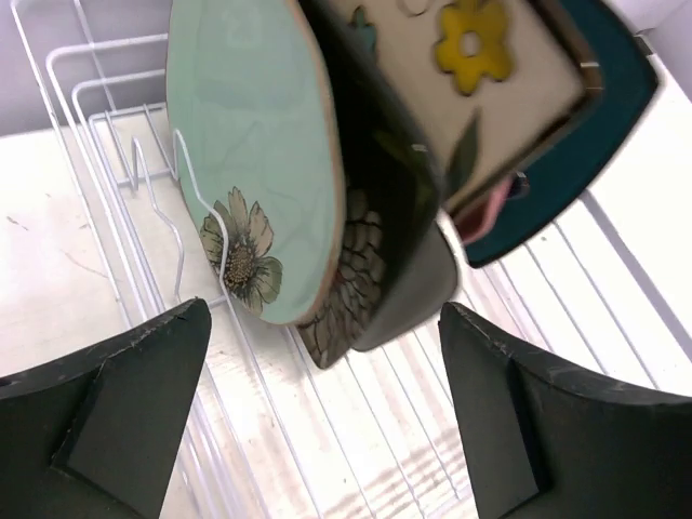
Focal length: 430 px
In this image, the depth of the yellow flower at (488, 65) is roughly 18 cm.
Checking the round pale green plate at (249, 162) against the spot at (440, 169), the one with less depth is the spot at (440, 169).
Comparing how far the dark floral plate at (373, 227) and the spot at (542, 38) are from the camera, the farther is the dark floral plate at (373, 227).
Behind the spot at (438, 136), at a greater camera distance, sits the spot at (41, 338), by 5 cm.
